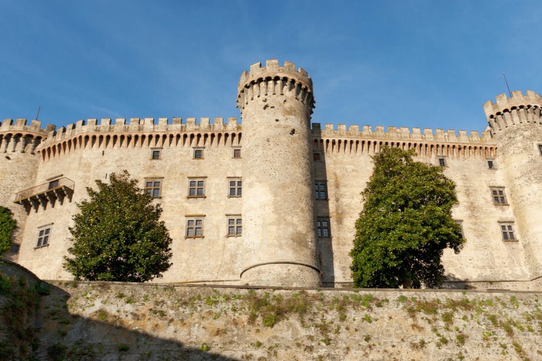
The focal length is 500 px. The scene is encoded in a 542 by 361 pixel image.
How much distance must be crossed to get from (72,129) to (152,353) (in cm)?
2593

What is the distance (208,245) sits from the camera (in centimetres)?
3473

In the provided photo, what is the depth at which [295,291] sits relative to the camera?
2238 centimetres

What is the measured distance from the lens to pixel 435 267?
29925 millimetres

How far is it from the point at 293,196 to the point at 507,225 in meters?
18.3

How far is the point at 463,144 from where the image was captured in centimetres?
4141

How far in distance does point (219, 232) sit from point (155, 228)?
826 centimetres

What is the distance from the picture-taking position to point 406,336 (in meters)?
21.1

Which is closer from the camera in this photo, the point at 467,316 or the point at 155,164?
the point at 467,316

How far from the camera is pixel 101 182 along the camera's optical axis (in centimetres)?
2991

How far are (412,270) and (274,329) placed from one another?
12185mm

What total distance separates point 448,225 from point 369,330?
10.8 metres

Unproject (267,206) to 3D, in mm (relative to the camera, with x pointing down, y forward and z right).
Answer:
(1575, 30707, -194)

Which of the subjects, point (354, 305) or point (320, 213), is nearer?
point (354, 305)

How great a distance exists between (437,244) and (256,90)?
650 inches

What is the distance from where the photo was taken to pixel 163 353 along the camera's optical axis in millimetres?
19195

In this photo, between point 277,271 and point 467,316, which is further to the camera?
point 277,271

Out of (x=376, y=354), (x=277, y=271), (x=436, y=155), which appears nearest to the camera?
(x=376, y=354)

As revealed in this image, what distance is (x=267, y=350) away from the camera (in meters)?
19.9

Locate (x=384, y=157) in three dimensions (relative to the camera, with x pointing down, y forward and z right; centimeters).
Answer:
(-158, 3389, 766)

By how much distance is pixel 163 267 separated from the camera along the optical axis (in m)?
26.7

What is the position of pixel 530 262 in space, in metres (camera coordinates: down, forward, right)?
(5.94, 36.10, 18.78)

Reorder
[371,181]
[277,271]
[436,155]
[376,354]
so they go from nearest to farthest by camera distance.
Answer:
[376,354] → [277,271] → [371,181] → [436,155]
